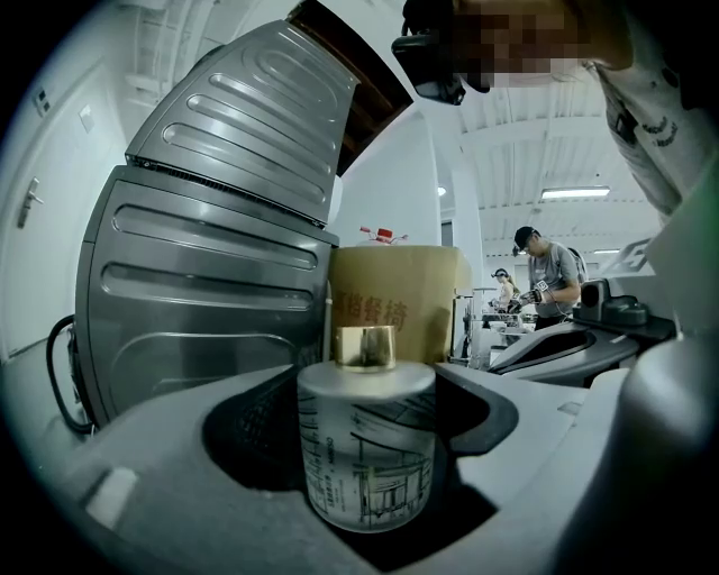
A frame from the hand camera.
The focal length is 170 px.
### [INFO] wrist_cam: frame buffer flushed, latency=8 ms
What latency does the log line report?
8 ms

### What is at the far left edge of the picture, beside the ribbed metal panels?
A white door

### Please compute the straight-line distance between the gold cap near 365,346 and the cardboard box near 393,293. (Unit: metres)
0.459m

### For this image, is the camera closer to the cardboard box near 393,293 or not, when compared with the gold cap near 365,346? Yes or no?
no

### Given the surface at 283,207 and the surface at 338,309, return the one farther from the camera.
the surface at 338,309

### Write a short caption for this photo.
Fisheye view of a workshop-like room

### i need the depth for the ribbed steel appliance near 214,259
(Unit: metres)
0.227m

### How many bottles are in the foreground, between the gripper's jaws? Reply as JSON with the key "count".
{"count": 1}

